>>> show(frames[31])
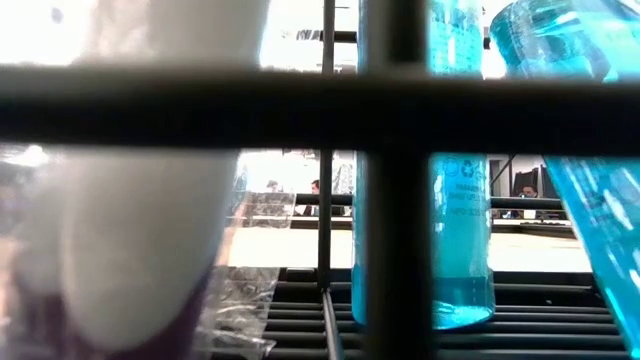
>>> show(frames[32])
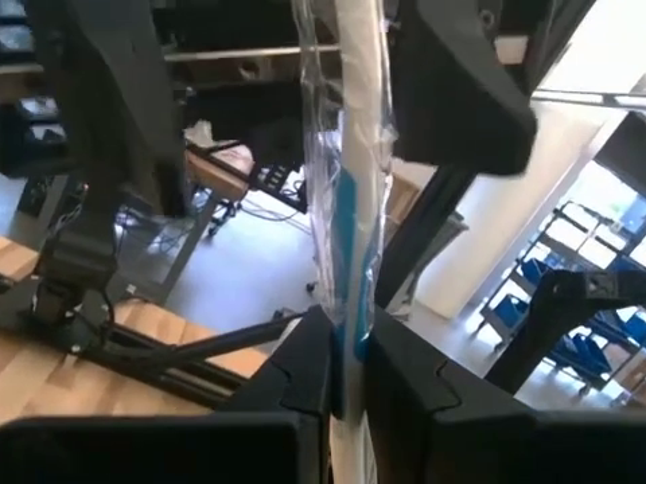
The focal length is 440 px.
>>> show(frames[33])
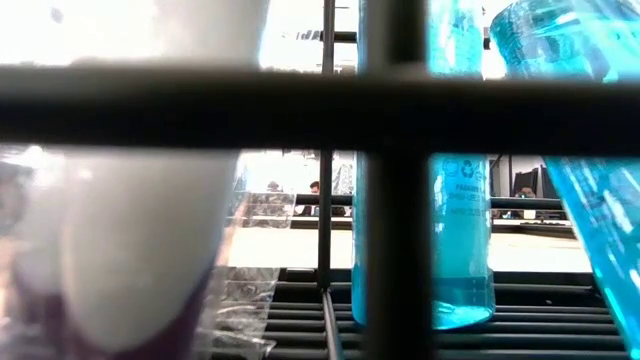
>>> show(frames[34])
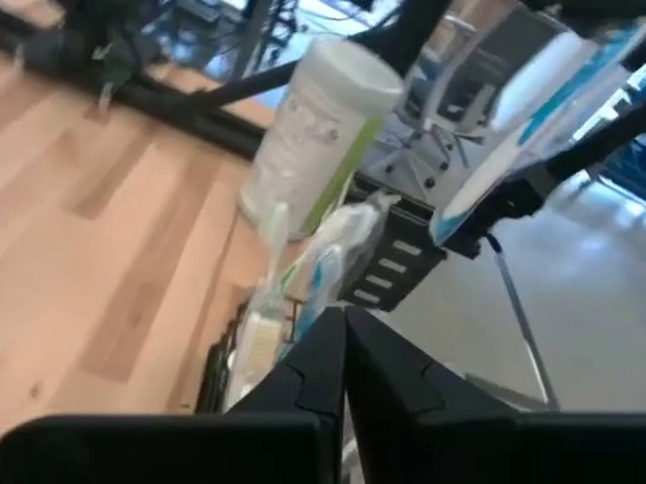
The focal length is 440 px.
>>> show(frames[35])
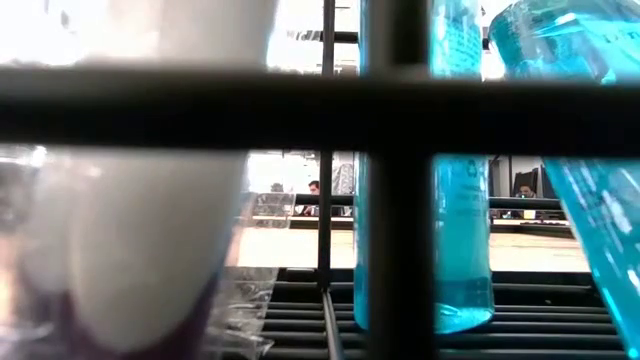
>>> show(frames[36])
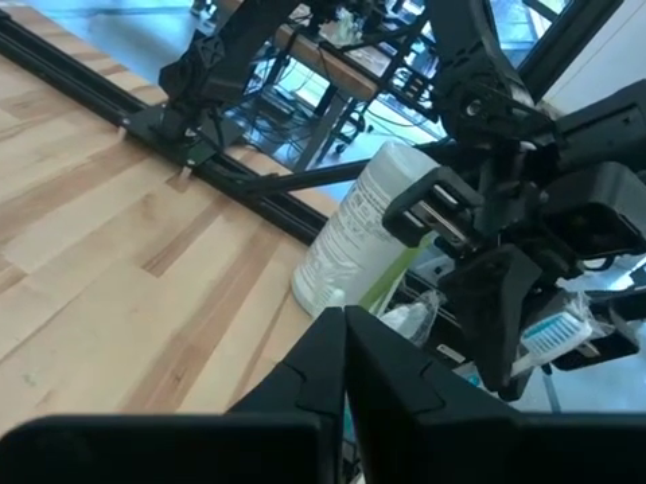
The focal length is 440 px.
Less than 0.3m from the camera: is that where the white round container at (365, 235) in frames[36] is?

nope

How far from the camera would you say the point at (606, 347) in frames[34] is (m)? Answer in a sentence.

The camera sees the point at (606, 347) in frames[34] at a depth of 2.53m.

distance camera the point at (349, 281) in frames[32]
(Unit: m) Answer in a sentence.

The scene depth at the point at (349, 281) in frames[32] is 0.08m.

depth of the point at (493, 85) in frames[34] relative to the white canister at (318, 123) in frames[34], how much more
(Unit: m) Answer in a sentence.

Seen from the camera, the point at (493, 85) in frames[34] lies further off than the white canister at (318, 123) in frames[34] by about 1.84m.

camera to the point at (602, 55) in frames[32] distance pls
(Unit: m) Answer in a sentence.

The distance from the camera to the point at (602, 55) in frames[32] is 3.62m.

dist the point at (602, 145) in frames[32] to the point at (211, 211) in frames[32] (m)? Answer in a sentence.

Going straight from the point at (602, 145) in frames[32] to the point at (211, 211) in frames[32] covers 4.29m.

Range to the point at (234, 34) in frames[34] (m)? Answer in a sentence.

The range from the camera to the point at (234, 34) in frames[34] is 2.65m.

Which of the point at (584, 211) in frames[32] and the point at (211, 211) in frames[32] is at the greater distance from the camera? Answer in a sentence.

Of the point at (584, 211) in frames[32] and the point at (211, 211) in frames[32], the one with the larger depth is the point at (584, 211) in frames[32].

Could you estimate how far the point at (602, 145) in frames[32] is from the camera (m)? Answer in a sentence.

The point at (602, 145) in frames[32] is at a depth of 4.46m.

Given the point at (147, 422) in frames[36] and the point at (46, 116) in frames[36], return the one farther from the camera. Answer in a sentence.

Of the point at (147, 422) in frames[36] and the point at (46, 116) in frames[36], the one with the larger depth is the point at (46, 116) in frames[36].

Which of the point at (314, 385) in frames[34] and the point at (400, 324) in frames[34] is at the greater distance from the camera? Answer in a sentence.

Of the point at (314, 385) in frames[34] and the point at (400, 324) in frames[34], the one with the larger depth is the point at (400, 324) in frames[34].

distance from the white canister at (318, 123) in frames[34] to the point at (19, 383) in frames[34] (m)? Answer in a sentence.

The straight-line distance between the white canister at (318, 123) in frames[34] and the point at (19, 383) in frames[34] is 0.33m.

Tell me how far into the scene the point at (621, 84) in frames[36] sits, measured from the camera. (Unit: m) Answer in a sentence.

The estimated depth of the point at (621, 84) in frames[36] from the camera is 3.96m.

